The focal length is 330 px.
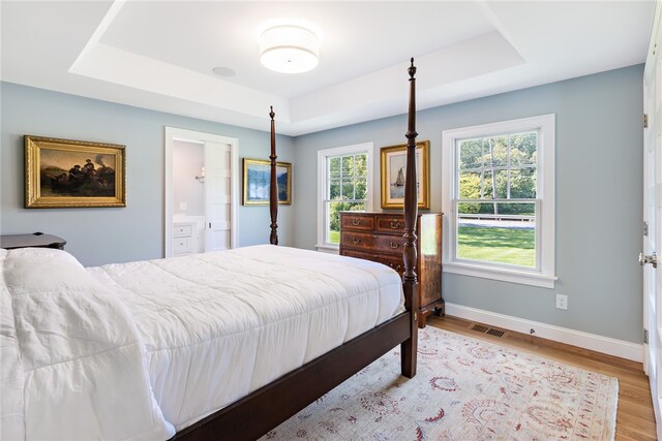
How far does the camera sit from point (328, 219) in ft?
16.6

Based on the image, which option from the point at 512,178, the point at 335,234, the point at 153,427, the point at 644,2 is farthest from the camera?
the point at 335,234

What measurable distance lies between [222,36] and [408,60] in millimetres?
1720

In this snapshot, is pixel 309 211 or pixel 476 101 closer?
pixel 476 101

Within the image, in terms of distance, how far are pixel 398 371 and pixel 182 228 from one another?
3912 mm

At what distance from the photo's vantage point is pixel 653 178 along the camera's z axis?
1952 millimetres

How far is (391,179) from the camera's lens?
13.8 feet

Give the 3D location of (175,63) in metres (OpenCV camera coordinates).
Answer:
(-1.55, -1.57, 3.31)

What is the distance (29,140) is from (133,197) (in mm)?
1002

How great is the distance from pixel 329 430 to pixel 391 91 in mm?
2988

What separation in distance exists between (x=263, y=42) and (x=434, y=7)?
4.26ft

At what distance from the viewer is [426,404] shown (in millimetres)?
2068

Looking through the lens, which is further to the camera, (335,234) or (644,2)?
(335,234)

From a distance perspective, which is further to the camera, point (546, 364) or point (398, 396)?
point (546, 364)

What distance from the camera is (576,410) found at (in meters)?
2.00

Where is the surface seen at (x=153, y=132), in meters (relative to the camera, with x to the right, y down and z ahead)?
(-2.07, -1.02, 3.87)

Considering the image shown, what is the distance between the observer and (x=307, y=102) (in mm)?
4219

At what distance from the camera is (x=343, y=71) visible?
3479 mm

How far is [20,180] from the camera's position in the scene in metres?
3.07

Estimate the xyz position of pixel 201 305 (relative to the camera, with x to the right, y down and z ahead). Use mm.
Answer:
(-543, 355, 1389)

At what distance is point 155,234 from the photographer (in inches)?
154

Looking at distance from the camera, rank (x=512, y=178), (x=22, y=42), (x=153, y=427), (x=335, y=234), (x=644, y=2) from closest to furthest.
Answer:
(x=153, y=427) → (x=644, y=2) → (x=22, y=42) → (x=512, y=178) → (x=335, y=234)

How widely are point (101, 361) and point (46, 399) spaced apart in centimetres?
13
